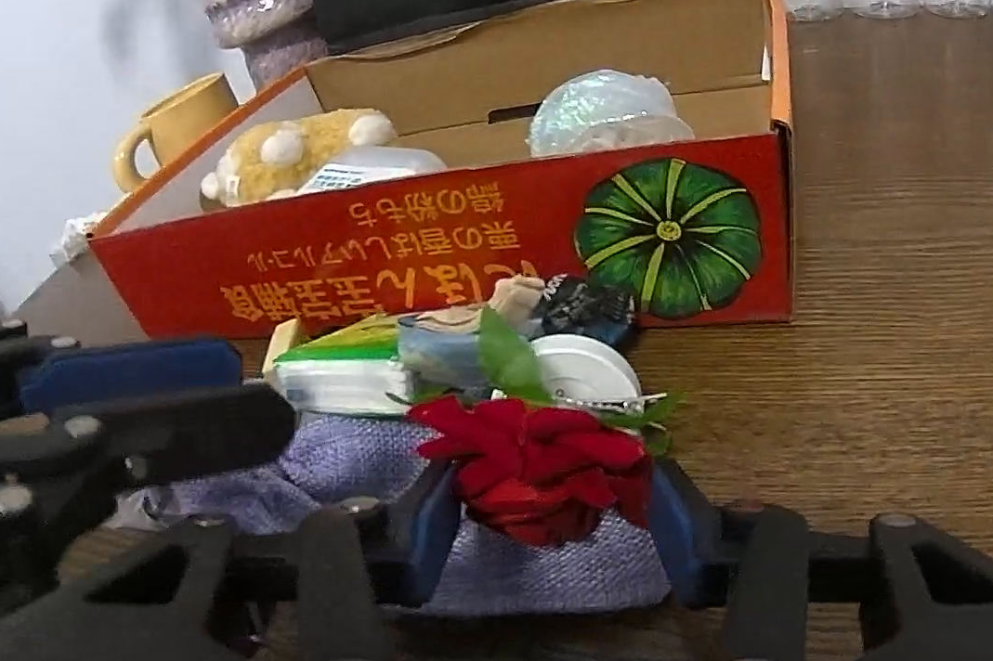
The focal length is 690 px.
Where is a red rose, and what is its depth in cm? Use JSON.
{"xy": [540, 474], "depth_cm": 12.8}
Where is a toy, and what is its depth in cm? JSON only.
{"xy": [271, 160], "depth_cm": 31.6}
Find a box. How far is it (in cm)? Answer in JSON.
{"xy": [684, 223], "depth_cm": 20.7}
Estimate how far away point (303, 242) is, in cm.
25.2
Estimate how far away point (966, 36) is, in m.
0.404
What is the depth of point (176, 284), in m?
0.295
